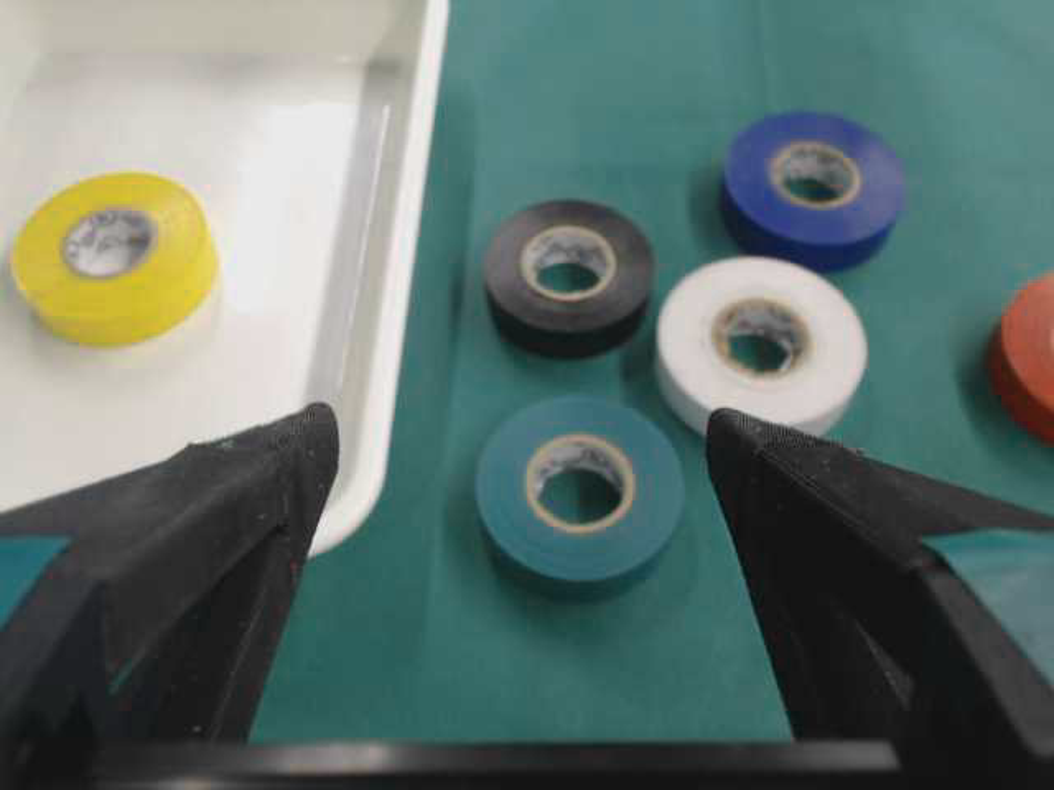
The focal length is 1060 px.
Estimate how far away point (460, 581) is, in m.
0.362
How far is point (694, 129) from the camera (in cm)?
48.4
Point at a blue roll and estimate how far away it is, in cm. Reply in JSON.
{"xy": [814, 185], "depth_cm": 46.2}
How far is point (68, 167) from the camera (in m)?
0.467
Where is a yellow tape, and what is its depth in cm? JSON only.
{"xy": [116, 264], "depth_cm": 43.1}
